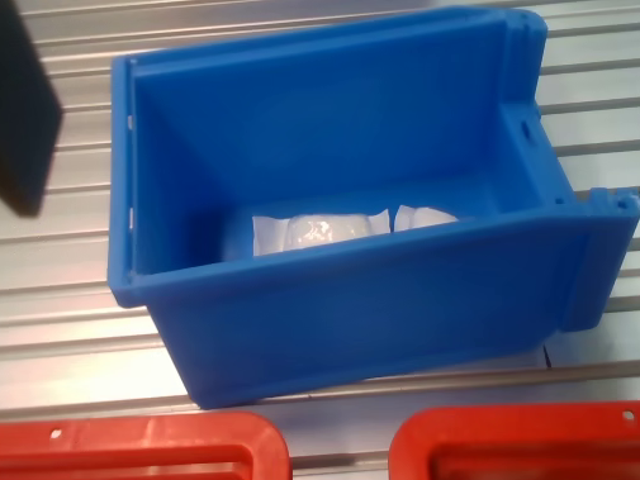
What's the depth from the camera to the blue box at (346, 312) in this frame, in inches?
roughly 14.2 in

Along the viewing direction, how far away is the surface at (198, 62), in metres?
roughly 0.410 m

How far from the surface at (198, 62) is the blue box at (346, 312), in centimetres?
roughly 15.7 cm

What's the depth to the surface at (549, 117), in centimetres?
roughly 52.9 cm

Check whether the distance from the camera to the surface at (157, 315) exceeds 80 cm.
nope

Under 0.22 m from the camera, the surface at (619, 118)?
nope

